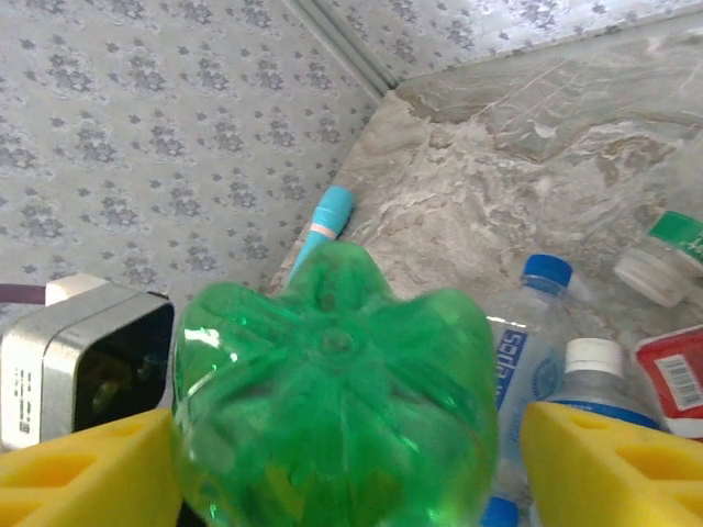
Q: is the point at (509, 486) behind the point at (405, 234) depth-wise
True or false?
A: False
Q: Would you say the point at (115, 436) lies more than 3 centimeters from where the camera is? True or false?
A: True
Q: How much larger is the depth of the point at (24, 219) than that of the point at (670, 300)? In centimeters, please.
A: ~26 centimeters
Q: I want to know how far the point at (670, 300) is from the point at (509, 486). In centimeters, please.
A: ~15 centimeters
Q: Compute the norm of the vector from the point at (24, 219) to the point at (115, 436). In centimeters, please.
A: ~57 centimeters
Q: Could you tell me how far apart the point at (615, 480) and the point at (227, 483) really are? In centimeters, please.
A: ~6 centimeters
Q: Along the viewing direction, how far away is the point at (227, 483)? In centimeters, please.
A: ~7 centimeters
